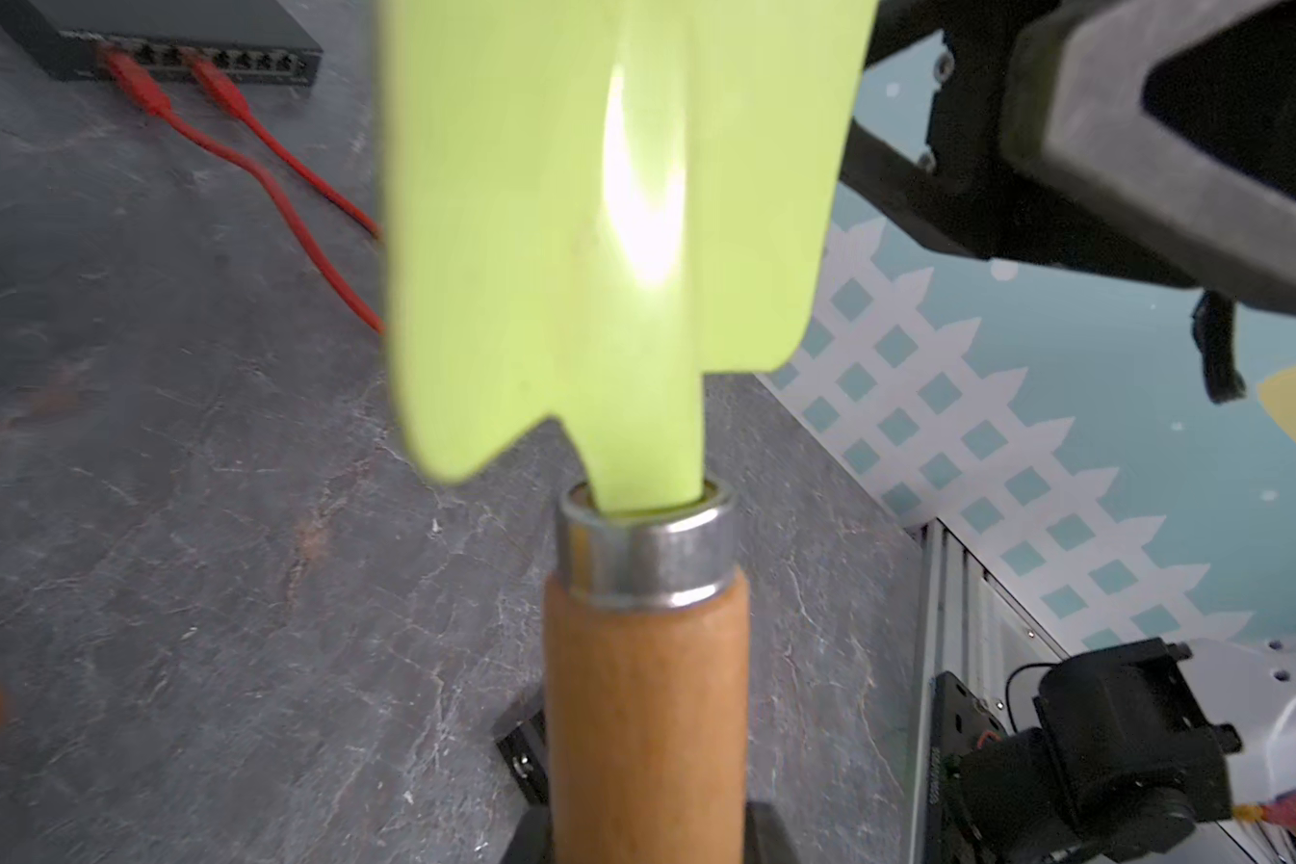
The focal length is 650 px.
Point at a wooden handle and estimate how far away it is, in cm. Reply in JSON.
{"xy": [680, 851], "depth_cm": 6.2}
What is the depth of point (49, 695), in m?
0.191
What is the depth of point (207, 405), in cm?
27.1
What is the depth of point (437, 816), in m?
0.236
